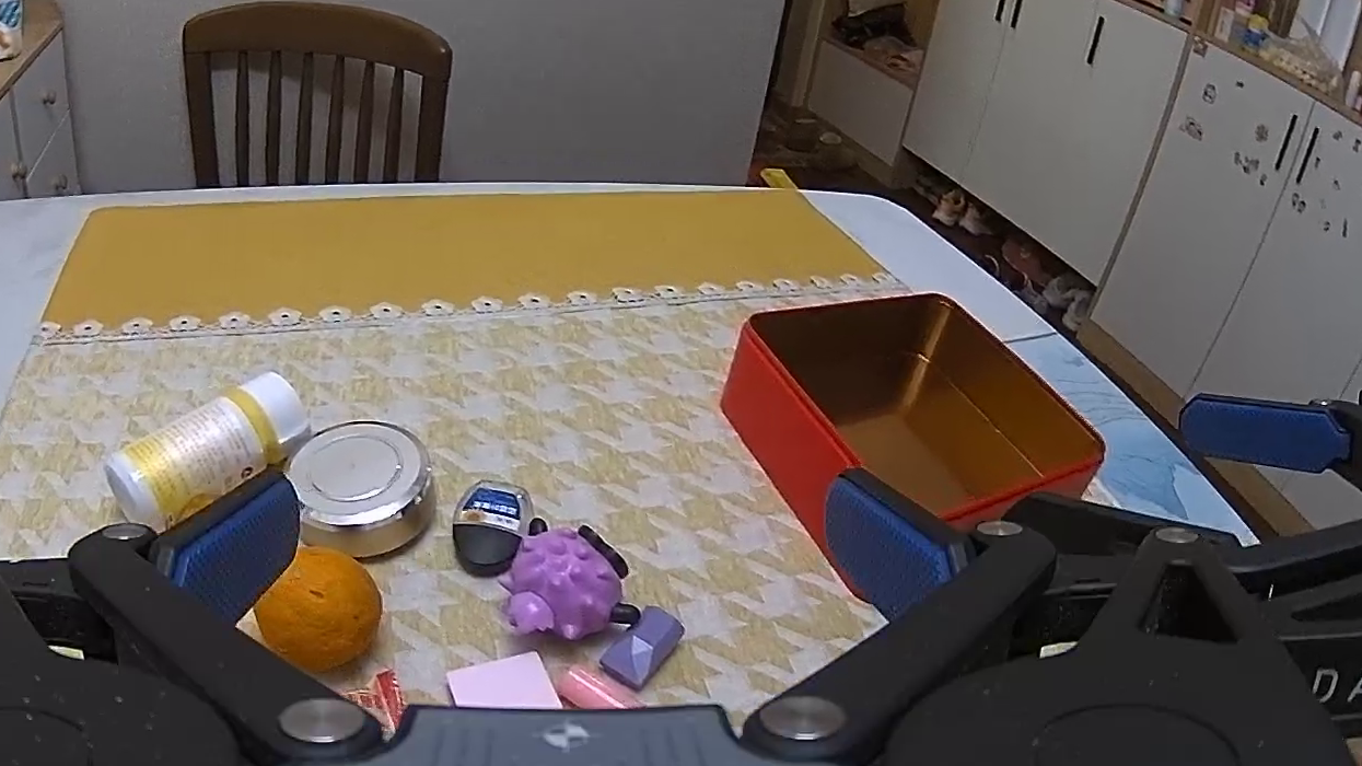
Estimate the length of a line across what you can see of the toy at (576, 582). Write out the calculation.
Real size ≈ 5.0 cm
Endpoints: (506, 573), (620, 588)
Size in pixels = sqrt((620 - 506)^2 + (588 - 573)^2) = 115 px
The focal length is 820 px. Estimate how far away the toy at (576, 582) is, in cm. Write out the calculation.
Distance = focal length * real size / size in pixels = 820 * 5.0 / 115 = 35.7 cm
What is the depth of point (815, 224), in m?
0.762
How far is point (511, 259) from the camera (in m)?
0.637
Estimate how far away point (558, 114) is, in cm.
146.4
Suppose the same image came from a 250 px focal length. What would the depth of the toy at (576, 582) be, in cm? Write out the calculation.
Distance = focal length * real size / size in pixels = 250 * 5.0 / 115 = 10.9 cm
